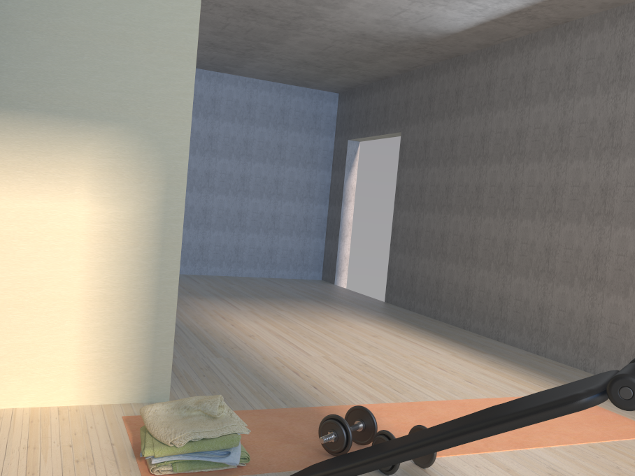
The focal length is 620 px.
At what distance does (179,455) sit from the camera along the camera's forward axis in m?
2.32

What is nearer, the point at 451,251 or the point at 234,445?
the point at 234,445

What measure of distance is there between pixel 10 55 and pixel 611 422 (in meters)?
3.61

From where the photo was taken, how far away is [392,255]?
24.4ft

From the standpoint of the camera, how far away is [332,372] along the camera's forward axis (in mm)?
4026

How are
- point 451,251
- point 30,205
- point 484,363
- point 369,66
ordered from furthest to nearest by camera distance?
point 369,66, point 451,251, point 484,363, point 30,205

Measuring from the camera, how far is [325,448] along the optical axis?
8.64ft

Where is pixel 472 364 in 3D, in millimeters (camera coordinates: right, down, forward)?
(1154, 943, 4613)

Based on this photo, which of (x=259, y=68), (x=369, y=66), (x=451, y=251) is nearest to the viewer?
(x=451, y=251)

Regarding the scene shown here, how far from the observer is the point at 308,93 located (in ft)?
29.3

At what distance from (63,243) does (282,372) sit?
1.62m

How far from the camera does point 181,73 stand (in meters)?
3.05

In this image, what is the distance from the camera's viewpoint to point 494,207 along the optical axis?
5.80m

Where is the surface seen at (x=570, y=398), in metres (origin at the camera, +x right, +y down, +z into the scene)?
(0.60, 0.38, 1.46)

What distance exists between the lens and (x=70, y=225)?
290 cm

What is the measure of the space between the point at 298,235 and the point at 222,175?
4.66 feet

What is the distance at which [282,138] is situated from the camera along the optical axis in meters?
8.83

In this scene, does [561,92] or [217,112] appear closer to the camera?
[561,92]

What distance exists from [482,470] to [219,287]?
17.0 ft

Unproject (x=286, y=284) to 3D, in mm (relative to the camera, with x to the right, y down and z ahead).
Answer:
(-421, 624, 8380)

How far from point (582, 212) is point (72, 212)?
3764mm

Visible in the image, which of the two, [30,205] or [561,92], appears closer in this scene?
[30,205]

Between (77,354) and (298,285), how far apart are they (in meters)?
5.46
